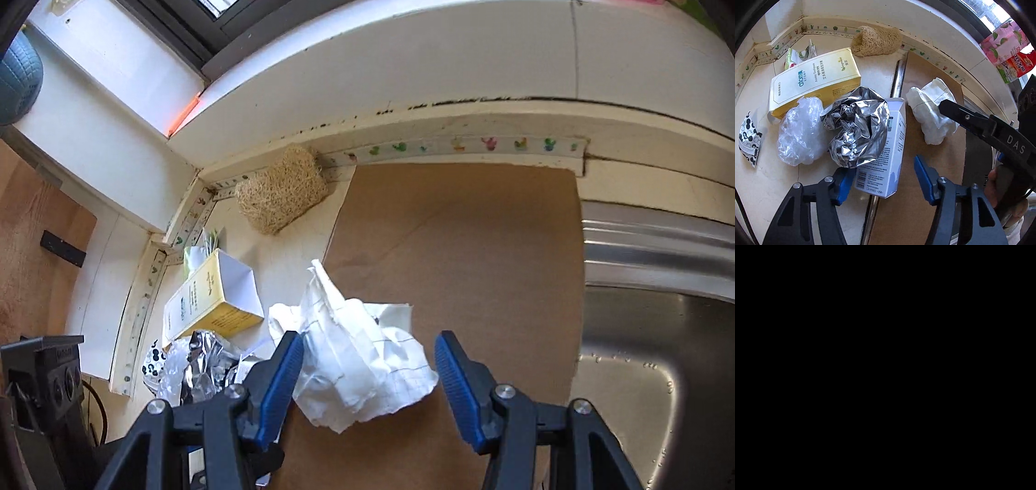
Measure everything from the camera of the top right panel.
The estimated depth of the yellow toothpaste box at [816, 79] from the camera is 10.0 cm.
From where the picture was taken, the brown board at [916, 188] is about 13.7 cm away.
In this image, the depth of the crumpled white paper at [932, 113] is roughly 12.1 cm.
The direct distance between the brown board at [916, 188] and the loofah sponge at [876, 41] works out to 22.1 cm.
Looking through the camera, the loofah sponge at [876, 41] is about 14.4 cm away.
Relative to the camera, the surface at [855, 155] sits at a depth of 7.9 cm.
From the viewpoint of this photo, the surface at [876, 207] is 11.8 cm away.
